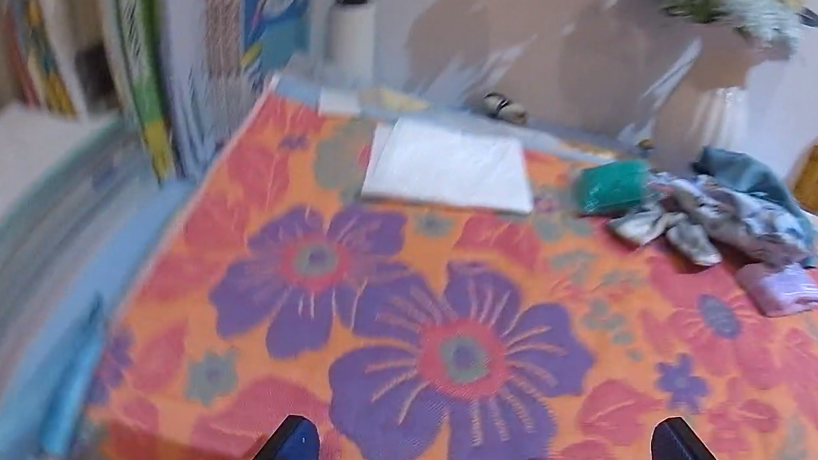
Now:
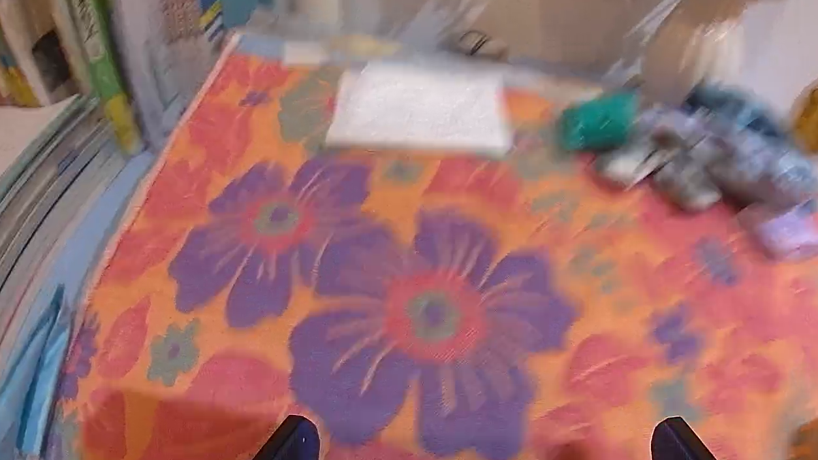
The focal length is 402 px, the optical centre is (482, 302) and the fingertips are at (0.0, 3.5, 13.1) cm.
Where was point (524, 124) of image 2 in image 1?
[543, 186]
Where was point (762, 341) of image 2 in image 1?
[761, 388]
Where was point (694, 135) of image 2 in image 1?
[698, 198]
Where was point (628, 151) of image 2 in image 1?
[638, 215]
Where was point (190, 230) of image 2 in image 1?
[229, 262]
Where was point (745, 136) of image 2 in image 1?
[746, 198]
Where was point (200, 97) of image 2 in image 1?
[239, 135]
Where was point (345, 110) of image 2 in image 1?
[378, 163]
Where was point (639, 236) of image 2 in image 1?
[647, 293]
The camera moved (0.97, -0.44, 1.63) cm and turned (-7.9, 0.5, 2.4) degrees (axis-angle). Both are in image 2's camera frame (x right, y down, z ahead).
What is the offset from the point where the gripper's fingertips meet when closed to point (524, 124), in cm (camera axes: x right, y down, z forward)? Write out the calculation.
In image 1: (543, 186)
Lens distortion: small
Corrected for the turn = (543, 186) rotated by (7.9, -0.5, -2.4) degrees = (536, 121)
Disparity in x = 536 - 524 = 12 px
Pixels from centre = 536 - 482 = 54 px
Depth = (focal length · move right - pixels from centre · move ahead) / disparity = (402 · 0.97 - 54 · 1.63) / 12 = (389.94 - 88.02) / 12 = 301.92 / 12 = 25.2 cm
Right of the camera ≈ 2.8 cm
Down from the camera ≈ -12.1 cm
From the fingertips = (right, down, depth) - fingertips = (2.8, -12.1, 25.2) - (0.0, 3.5, 13.1) = (2.8, -15.6, 12.1) cm
Between the fingers? no
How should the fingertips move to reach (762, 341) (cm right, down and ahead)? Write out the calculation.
In image 1: (761, 388)
Lens distortion: too large to triangulate
Depth ≈ 17.0 cm
Right of the camera ≈ 14.5 cm
Down from the camera ≈ 2.0 cm
From the fingertips = (right, down, depth) - fingertips = (14.5, 2.0, 17.0) - (0.0, 3.5, 13.1) = (14.5, -1.5, 3.9) cm
Between the fingers? no
